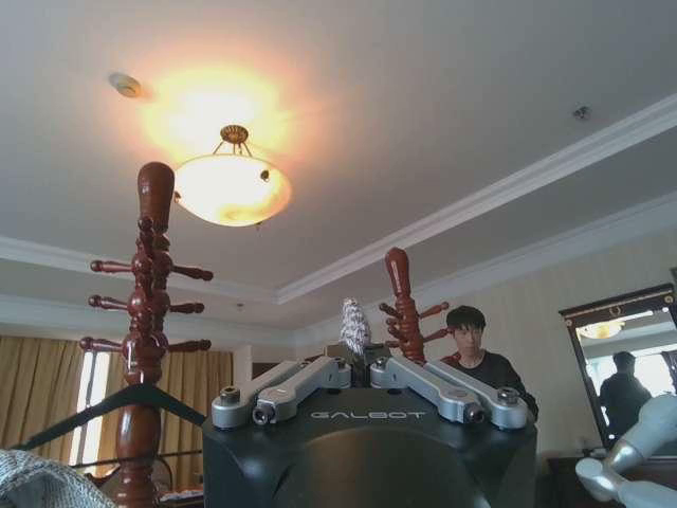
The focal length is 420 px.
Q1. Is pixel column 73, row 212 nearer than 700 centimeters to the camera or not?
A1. yes

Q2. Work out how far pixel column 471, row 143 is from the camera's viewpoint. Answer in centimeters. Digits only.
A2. 240.8

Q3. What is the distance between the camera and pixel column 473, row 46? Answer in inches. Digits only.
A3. 70.2

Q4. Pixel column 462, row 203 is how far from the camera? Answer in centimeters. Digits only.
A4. 302.0

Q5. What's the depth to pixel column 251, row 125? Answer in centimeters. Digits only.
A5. 212.8

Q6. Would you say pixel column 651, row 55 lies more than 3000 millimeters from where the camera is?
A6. no

